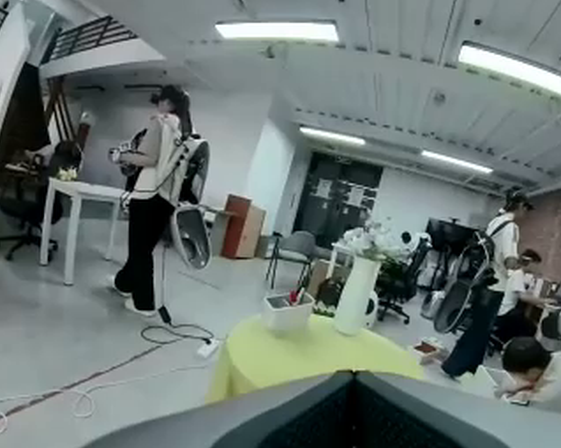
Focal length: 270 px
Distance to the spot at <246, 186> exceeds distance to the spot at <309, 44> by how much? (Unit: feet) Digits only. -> 5.0
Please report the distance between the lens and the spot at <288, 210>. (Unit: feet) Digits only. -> 17.2
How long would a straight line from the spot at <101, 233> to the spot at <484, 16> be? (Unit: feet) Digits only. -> 15.5
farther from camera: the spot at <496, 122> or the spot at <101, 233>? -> spot at <101, 233>
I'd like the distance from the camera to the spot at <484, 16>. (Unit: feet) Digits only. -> 4.6
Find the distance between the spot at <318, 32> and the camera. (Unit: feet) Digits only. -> 6.4
